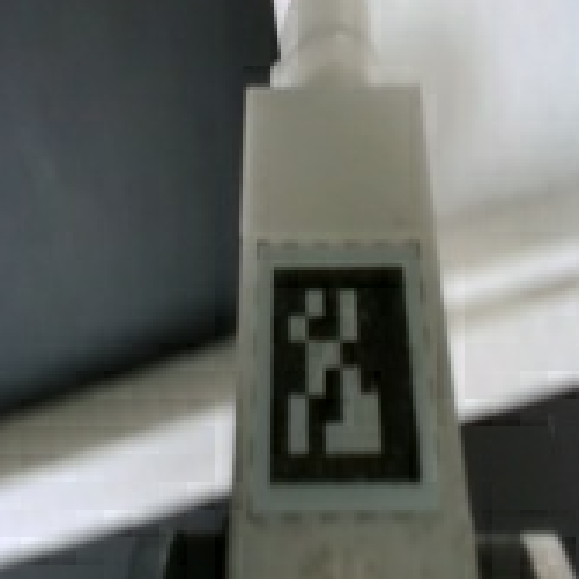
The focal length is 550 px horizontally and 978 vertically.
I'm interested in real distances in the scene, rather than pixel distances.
The distance of point <448, 46> from point <26, 320> is about 177mm.
Depth-wise, of point <26, 320> and point <296, 296>, the nearer is point <296, 296>.
Taking depth into account, point <296, 296> and point <32, 161> are 168mm apart.
